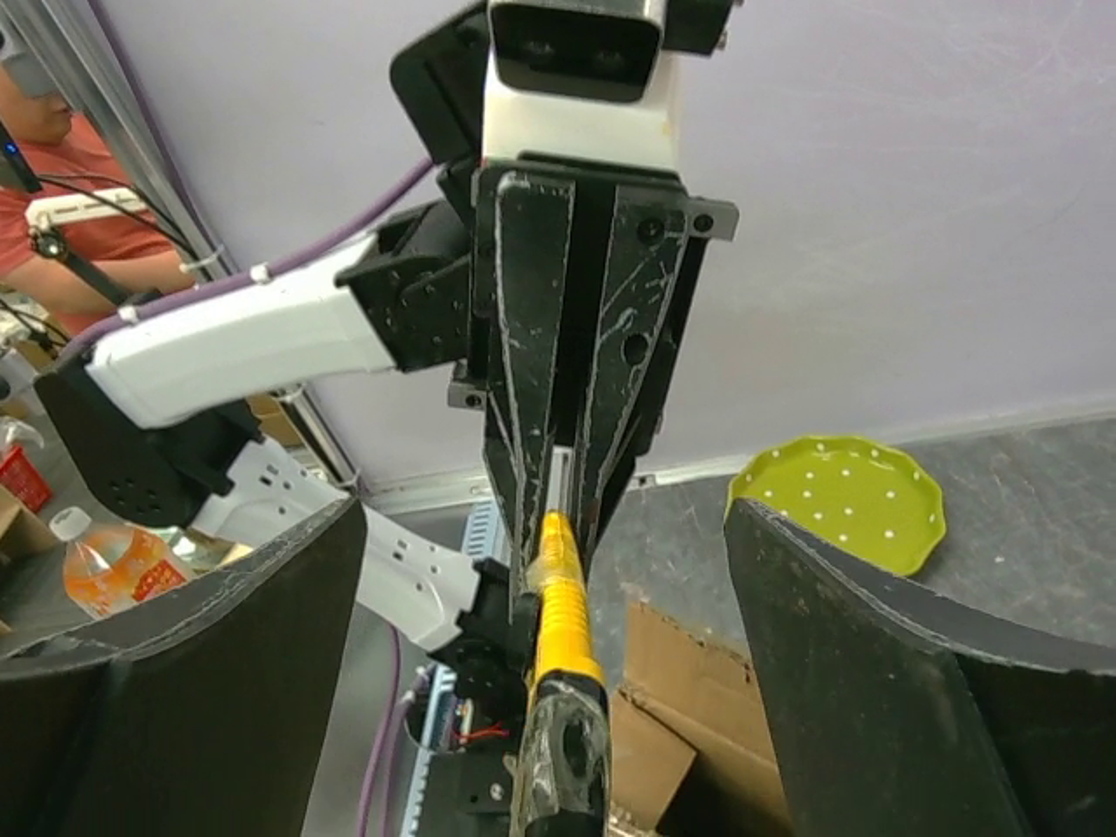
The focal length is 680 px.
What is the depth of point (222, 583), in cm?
9.7
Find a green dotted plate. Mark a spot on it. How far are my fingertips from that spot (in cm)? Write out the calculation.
Where the fingertips would meet: at (546, 515), depth: about 14.9 cm
Green dotted plate: at (850, 489), depth: about 67.0 cm
Ahead = object depth - fingertip depth = 67.0 - 14.9 = 52.1 cm
Right of the fingertips: about 29.3 cm
Down from the fingertips: about 4.7 cm
Straight-line distance = sqrt(ahead^2 + right^2 + down^2) = sqrt(52.1^2 + 29.3^2 + 4.7^2) = 60.0 cm
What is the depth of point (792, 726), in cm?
11.1
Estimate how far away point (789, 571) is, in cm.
11.2
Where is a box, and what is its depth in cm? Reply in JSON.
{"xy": [691, 740], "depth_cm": 33.7}
